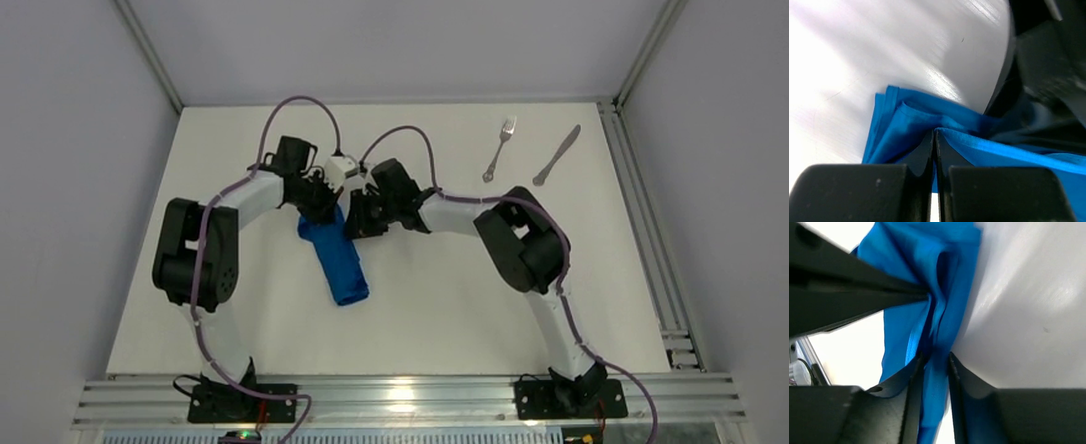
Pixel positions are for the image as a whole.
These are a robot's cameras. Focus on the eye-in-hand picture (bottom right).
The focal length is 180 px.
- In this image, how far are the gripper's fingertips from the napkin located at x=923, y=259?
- ~74 mm
